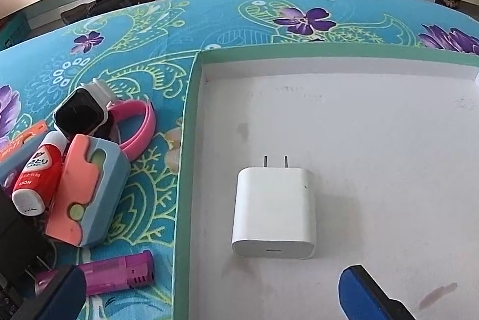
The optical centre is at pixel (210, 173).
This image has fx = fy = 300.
Using a camera-centered coordinate system with x forward, y right, z down, where is the white charger, in centimeters?
Answer: (14.3, 3.1, 1.5)
